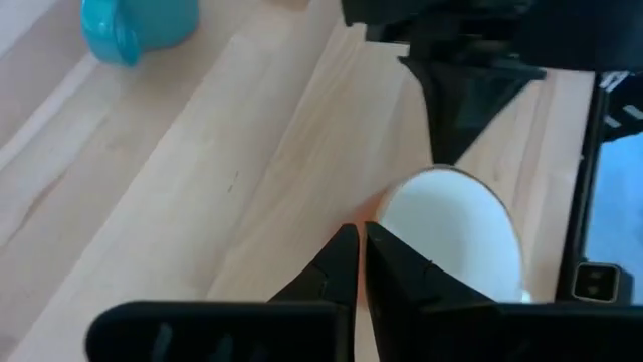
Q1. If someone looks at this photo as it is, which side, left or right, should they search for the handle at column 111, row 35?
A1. left

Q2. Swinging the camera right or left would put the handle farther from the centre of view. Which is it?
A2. right

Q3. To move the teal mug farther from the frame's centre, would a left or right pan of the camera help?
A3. right

